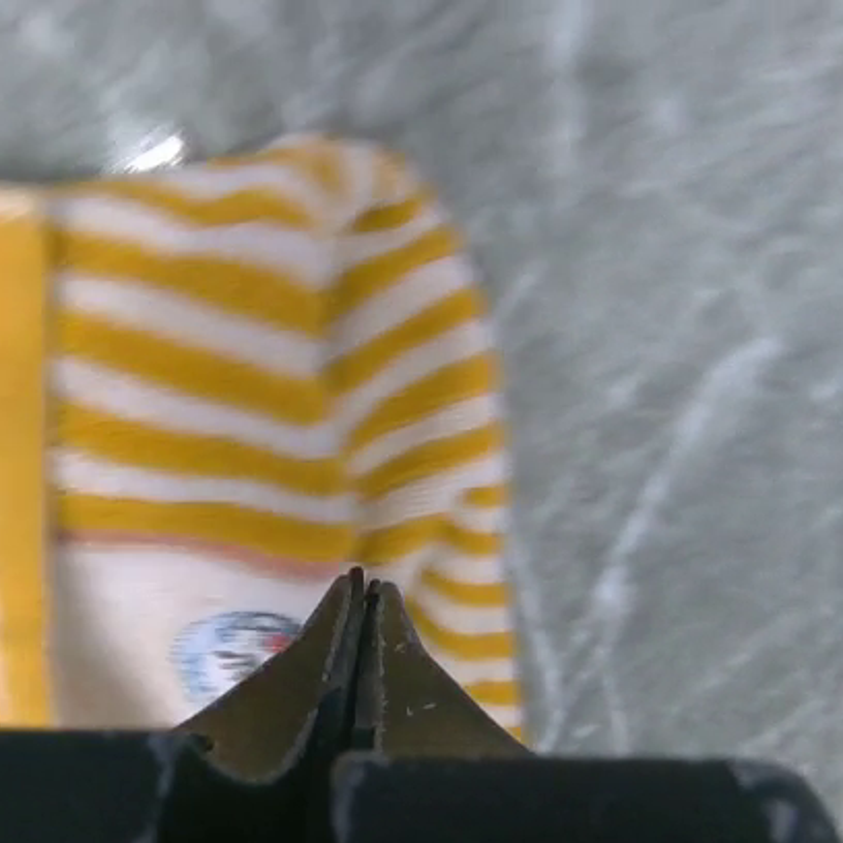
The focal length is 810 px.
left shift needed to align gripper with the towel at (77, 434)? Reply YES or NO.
YES
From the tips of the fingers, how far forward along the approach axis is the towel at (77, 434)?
Roughly 0.9 in ahead of the tips.
